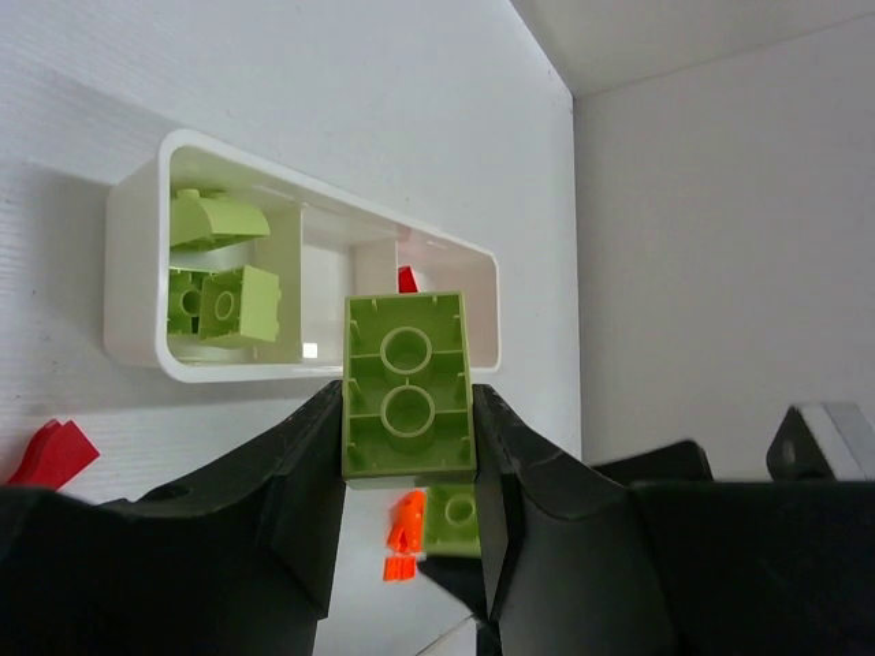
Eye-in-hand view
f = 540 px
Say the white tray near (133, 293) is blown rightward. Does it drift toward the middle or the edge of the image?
the middle
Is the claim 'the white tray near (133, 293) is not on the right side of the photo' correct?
yes
